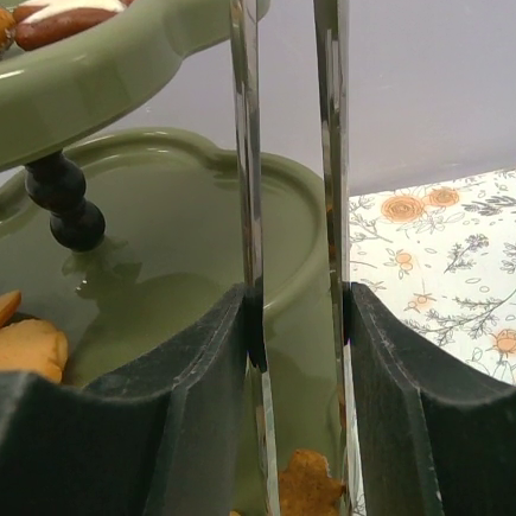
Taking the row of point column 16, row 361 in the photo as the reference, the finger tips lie above it.
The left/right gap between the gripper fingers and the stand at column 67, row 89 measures 4.7 cm to the left.
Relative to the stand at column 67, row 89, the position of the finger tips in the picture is lower.
